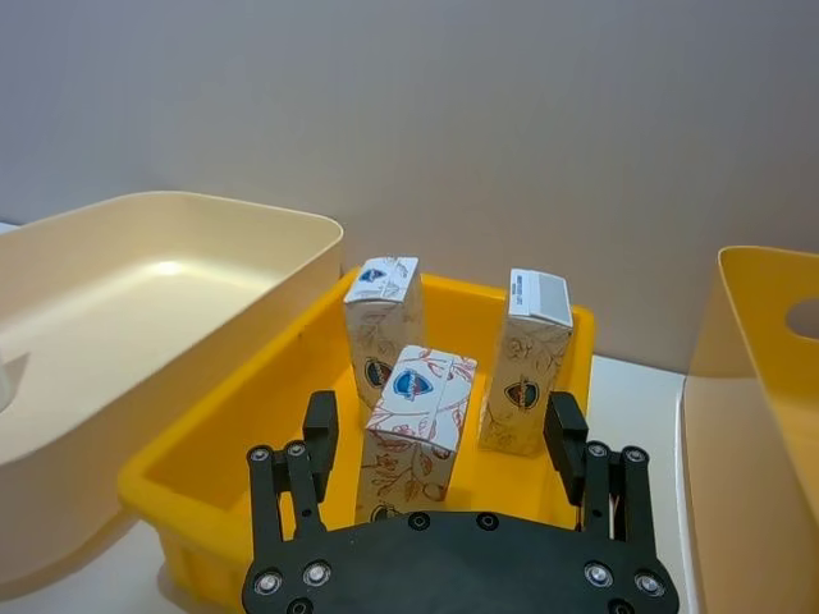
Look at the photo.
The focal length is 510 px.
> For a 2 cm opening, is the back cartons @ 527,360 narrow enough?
No
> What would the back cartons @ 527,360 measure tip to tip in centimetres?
The true length of the back cartons @ 527,360, not its pixel size, is 11.4 cm.
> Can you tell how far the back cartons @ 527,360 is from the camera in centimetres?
Along the camera's viewing axis, the back cartons @ 527,360 is 27.8 cm out.
